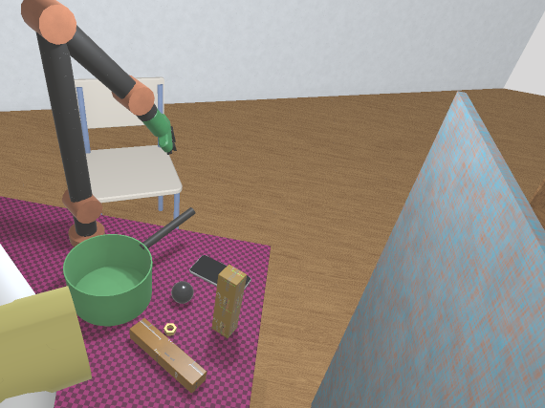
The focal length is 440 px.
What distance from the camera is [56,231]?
1229 millimetres

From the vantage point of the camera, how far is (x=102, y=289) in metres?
1.09

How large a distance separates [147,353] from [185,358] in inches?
3.87

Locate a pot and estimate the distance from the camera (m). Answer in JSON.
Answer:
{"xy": [113, 275], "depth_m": 1.136}

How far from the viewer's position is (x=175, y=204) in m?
2.25

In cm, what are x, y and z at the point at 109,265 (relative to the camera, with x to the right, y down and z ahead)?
(-43.5, 16.3, 115.6)

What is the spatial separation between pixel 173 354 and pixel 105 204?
1.94m

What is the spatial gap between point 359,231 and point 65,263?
7.052 ft

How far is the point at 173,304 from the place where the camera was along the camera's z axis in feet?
3.62

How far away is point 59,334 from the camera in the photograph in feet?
1.17

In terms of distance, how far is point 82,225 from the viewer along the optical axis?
1.16 metres

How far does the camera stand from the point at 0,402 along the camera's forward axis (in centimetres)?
33.9

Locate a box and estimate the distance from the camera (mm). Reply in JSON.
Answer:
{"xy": [228, 300], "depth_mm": 970}

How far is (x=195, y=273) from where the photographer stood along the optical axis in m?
1.18

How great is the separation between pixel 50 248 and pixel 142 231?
0.25 metres

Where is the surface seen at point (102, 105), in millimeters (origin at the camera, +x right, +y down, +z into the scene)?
(-837, -483, 2179)

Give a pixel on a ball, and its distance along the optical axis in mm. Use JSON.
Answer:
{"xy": [182, 291], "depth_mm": 1076}
